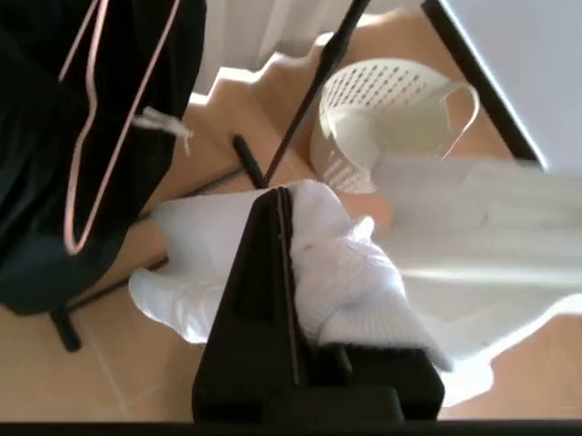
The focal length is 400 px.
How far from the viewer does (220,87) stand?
144.1 centimetres

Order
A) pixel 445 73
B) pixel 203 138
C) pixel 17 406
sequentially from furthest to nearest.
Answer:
pixel 445 73
pixel 203 138
pixel 17 406

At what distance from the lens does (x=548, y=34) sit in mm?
1341

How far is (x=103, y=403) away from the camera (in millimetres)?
1129

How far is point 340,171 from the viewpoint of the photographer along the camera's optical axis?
4.182 ft

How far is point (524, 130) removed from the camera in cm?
155.9

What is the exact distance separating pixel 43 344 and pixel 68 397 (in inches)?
6.87

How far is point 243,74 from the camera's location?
146.2 centimetres

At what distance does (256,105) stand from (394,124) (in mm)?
511

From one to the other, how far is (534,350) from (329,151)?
1.04 m

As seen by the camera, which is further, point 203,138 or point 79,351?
point 203,138

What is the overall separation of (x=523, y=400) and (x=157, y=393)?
123.4 cm

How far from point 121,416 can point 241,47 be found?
121.0 cm

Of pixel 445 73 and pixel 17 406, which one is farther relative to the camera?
pixel 445 73

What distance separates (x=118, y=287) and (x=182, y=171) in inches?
17.07

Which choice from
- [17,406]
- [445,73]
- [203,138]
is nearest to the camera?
[17,406]

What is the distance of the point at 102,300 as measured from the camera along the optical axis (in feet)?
3.93

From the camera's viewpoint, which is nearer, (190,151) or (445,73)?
(190,151)

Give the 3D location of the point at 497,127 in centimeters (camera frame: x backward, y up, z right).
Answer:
(-165.0, 36.2, 82.3)

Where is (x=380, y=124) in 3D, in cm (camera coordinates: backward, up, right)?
(-152.2, 35.3, 33.0)

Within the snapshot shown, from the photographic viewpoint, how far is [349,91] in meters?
1.38

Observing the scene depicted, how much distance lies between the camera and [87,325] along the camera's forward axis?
1.17 metres

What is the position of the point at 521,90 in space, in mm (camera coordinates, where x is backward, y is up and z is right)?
(-1503, 466, 837)
